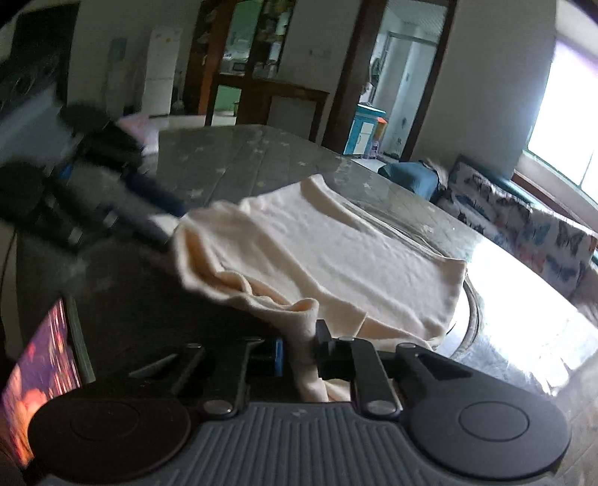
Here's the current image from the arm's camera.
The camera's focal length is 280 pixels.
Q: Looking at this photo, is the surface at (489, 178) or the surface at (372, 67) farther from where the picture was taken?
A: surface at (372, 67)
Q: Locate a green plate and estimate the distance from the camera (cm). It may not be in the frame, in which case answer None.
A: None
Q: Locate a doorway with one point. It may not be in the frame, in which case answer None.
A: (392, 82)
